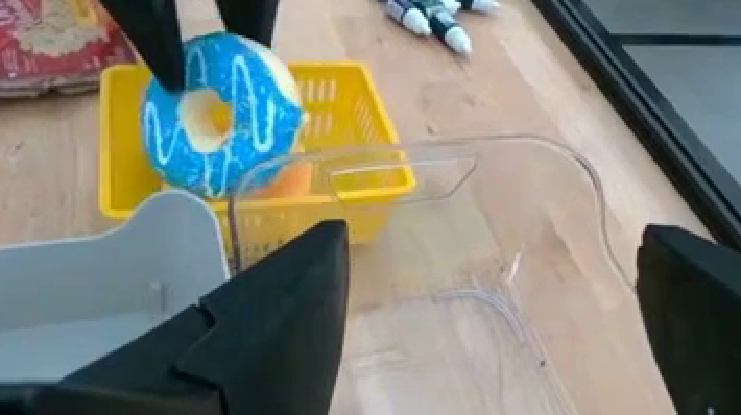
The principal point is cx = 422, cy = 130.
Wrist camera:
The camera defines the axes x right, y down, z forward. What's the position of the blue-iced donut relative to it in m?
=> (-0.086, -0.018, 0.320)
